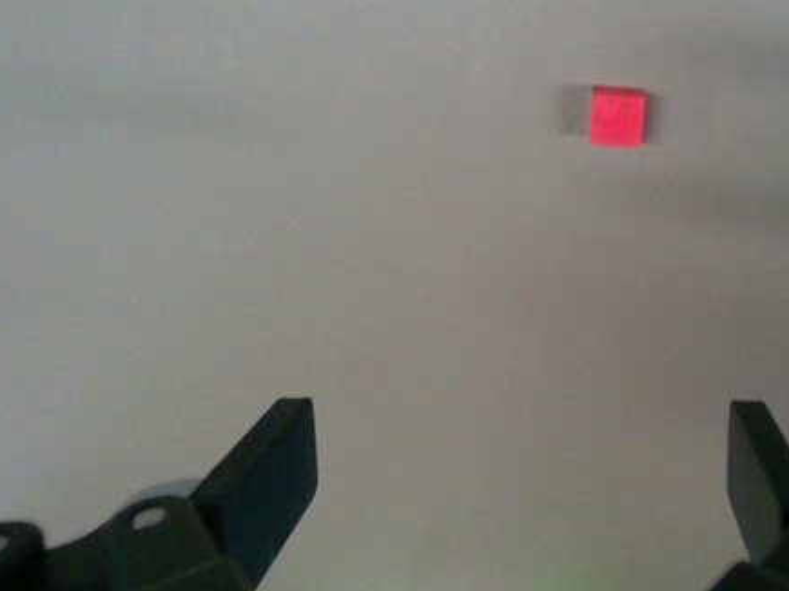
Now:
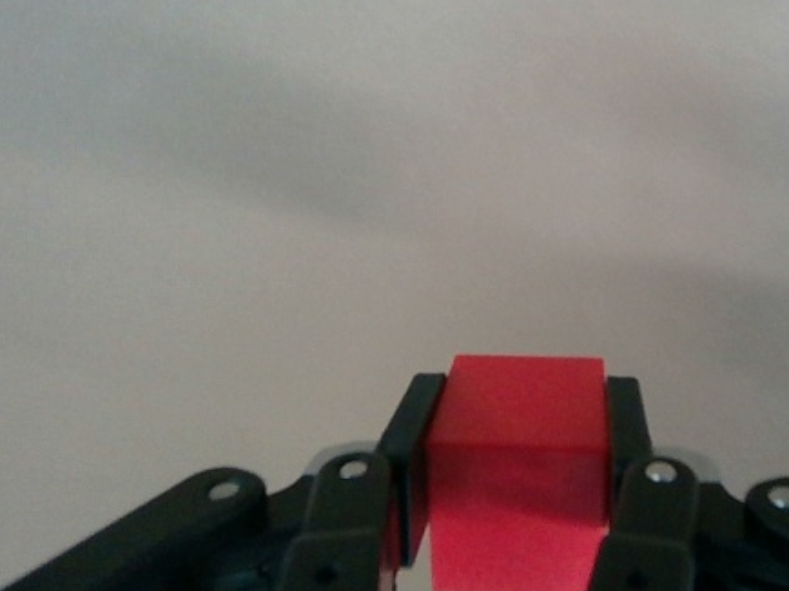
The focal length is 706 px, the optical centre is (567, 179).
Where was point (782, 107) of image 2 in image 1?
out of view
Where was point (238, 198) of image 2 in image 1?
[563, 123]
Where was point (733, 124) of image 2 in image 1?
out of view
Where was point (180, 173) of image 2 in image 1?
[523, 115]
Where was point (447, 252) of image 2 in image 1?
[703, 129]
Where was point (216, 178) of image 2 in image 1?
[547, 113]
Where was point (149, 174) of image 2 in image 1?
[503, 120]
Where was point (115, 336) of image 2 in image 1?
[491, 234]
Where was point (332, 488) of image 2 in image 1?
on the gripper
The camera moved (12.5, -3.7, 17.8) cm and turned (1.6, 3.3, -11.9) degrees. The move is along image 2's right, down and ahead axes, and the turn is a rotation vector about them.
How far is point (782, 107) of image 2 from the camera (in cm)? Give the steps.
In image 1: out of view, so can't triangulate
Depth: about 29.6 cm
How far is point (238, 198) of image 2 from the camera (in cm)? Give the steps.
In image 1: (563, 123)
Lens distortion: small
Without the rotation = (563, 123) rotated by (-1.6, -3.3, 11.9) degrees = (532, 139)
Parallax in x = 532 - 238 = 294 px
Pixels from centre = 532 - 567 = -35 px
Depth = (focal length * move right - pixels from centre * move ahead) / parallax = (706 * 12.5 - (-35) * 17.8) / 294 = (8825 - (-623)) / 294 = 9448 / 294 = 32.1 cm
